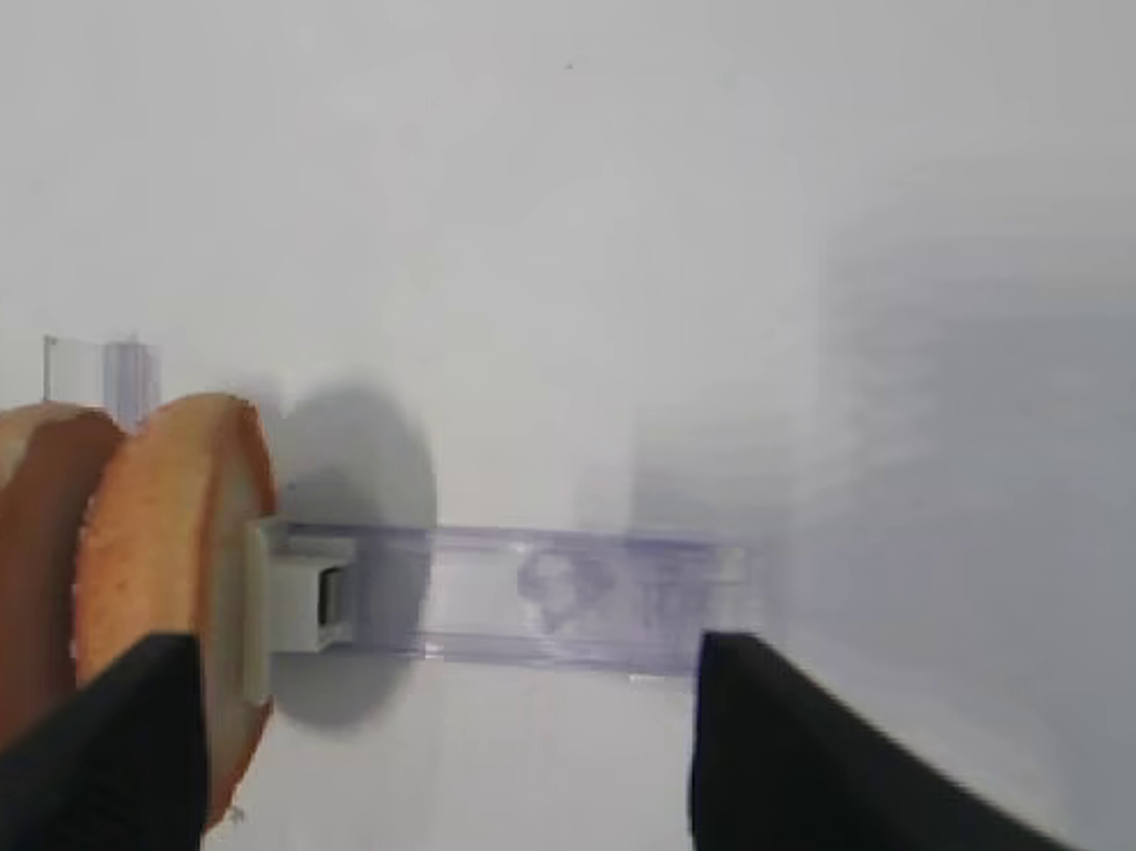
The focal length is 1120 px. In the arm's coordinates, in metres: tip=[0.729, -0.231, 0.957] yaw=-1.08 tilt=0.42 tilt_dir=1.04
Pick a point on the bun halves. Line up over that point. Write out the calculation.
Bun halves: at (88, 592)
Going straight down, the gripper lands at: (588, 564)
Error right in the picture ~ -0.084 m
Error up in the picture ~ 0.002 m
Picture right, in the arm's axes = (cos(yaw), sin(yaw)) = (cos(-1.08), sin(-1.08)) = (0.471, -0.882)
Picture up, in the arm's axes = (-sin(yaw), cos(yaw)) = (0.882, 0.471)
Move = error right * picture right + error up * picture up = -0.084 * (0.471, -0.882) + 0.002 * (0.882, 0.471) = (-0.038, 0.075) m
Target = tip + move = (0.729, -0.231) + (-0.038, 0.075) = (0.691, -0.156) m
Distance to move = sqrt((-0.038)**2 + 0.075**2) = 0.084 m
Lined up to begin with (within 0.02 m)? 0.084 >= 0.02, so no
